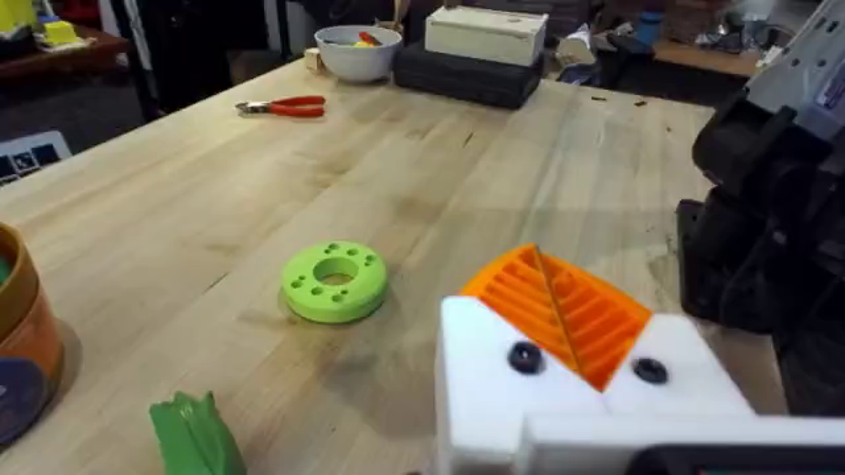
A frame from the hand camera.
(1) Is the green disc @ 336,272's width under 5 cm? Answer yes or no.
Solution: no
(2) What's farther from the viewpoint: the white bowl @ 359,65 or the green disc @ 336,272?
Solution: the white bowl
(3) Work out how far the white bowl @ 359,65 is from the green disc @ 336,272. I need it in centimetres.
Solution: 51.1 cm
